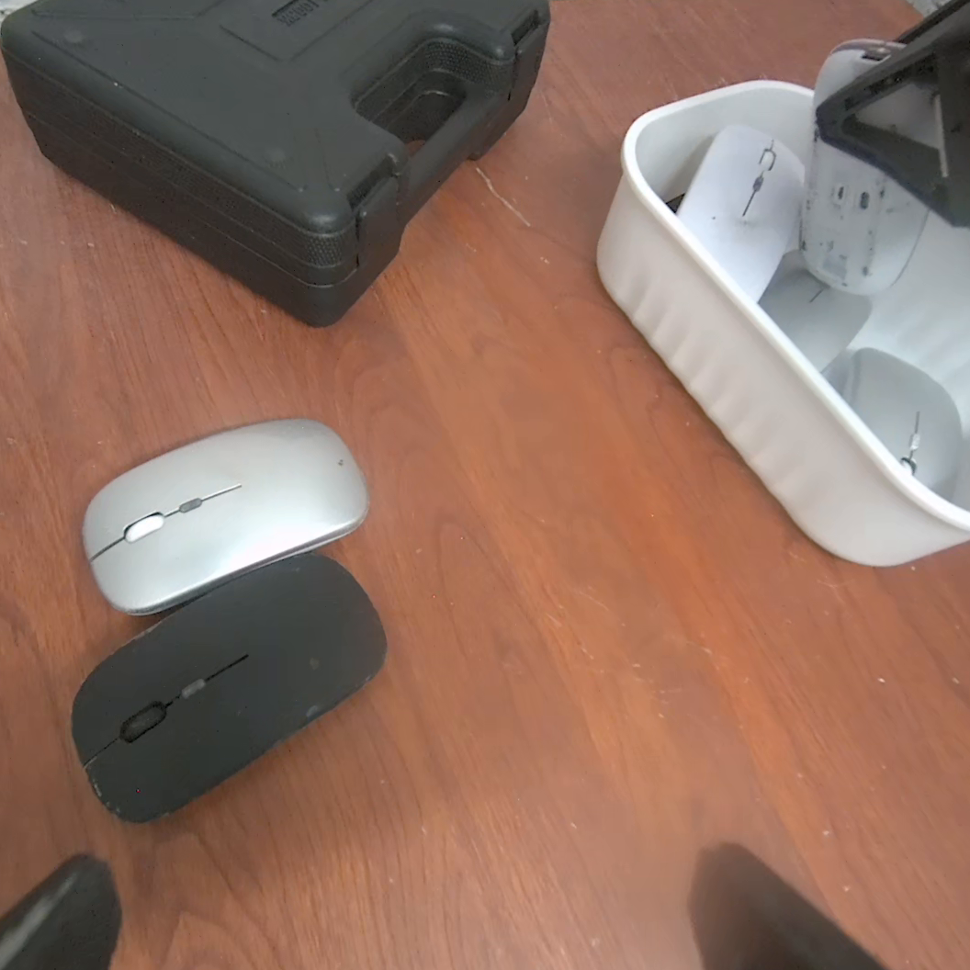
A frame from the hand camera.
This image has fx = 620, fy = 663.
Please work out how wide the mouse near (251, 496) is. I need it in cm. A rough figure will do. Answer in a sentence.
To grasp the mouse near (251, 496), the gripper must open about 6cm.

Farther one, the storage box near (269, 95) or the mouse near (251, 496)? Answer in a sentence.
When the storage box near (269, 95) and the mouse near (251, 496) are compared by camera distance, the farther is the storage box.

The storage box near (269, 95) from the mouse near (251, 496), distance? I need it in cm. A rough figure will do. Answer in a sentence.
A straight line from the storage box near (269, 95) to the mouse near (251, 496) would be 18cm long.

